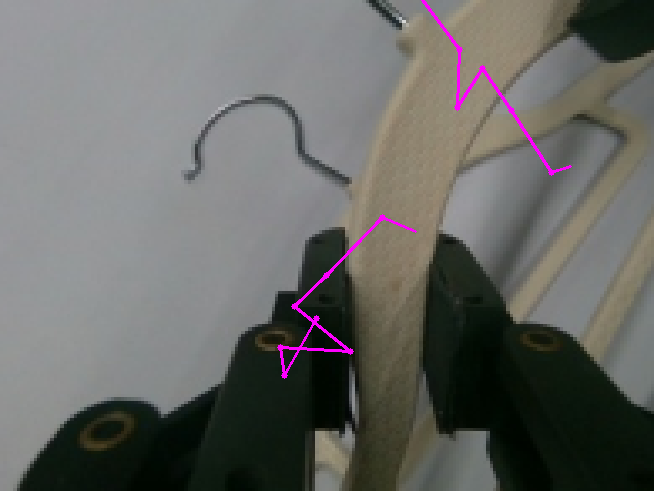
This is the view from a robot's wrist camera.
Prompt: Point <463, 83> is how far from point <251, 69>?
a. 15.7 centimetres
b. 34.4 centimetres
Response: a.

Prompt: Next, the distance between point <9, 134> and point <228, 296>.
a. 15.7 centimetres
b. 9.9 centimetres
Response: a.

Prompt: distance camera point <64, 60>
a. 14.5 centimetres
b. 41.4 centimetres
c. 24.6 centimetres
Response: c.

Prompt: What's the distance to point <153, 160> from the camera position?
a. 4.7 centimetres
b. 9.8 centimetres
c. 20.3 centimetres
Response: c.

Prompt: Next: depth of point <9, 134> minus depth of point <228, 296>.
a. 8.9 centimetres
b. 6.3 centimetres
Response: b.

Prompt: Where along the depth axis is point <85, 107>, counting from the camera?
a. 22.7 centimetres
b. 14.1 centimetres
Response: a.

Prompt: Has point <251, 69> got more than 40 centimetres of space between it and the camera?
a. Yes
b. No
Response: b.

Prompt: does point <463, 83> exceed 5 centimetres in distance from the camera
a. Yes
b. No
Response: a.

